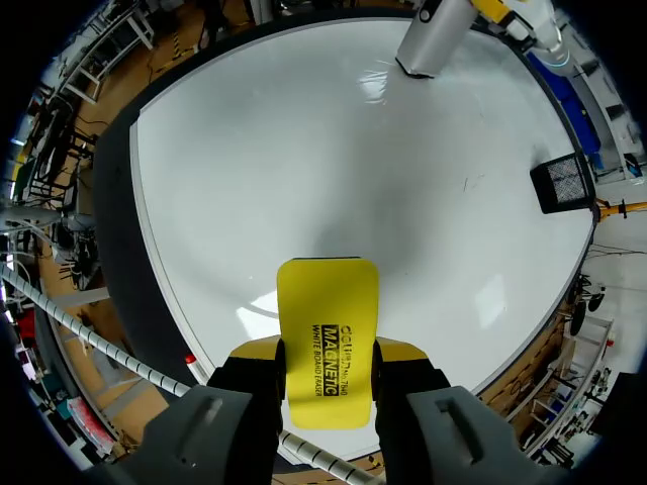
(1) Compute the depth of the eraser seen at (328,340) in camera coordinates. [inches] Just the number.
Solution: 4
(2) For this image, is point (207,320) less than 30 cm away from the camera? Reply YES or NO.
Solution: YES
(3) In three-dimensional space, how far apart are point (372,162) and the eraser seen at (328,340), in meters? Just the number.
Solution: 0.16
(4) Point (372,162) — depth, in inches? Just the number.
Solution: 7
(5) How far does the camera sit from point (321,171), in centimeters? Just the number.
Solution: 18
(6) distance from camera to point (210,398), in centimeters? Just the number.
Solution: 5
